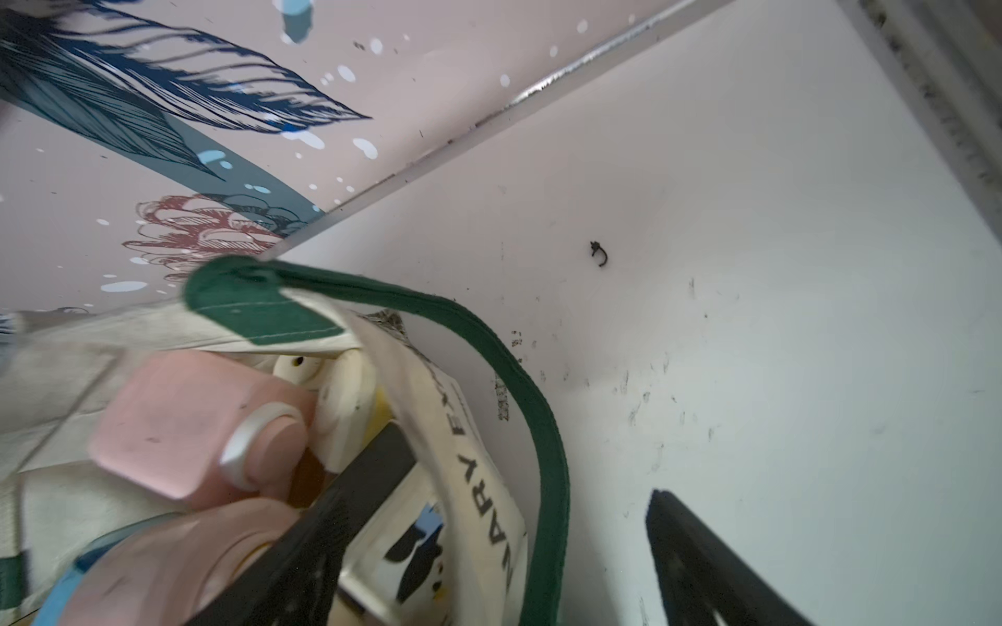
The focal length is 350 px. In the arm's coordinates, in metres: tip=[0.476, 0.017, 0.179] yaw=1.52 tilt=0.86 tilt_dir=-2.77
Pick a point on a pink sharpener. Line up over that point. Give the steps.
Pink sharpener: pixel (203, 426)
Where the gripper would land: (604, 460)
Error right in the image ≈ -0.131 m
Error up in the image ≈ 0.018 m
Image right, in the arm's axes = (cos(yaw), sin(yaw)) = (cos(1.52), sin(1.52)) = (0.051, 0.999)
Image up, in the arm's axes = (-sin(yaw), cos(yaw)) = (-0.999, 0.051)
Move = error right · image right + error up · image up = -0.131 · (0.051, 0.999) + 0.018 · (-0.999, 0.051) = (-0.025, -0.130) m
New position = tip + move = (0.476, 0.017) + (-0.025, -0.130) = (0.451, -0.113) m
Length of the move = √((-0.025)² + (-0.130)²) = 0.132 m
Lined up before the move (within 0.02 m)? 0.132 ≥ 0.02, so no
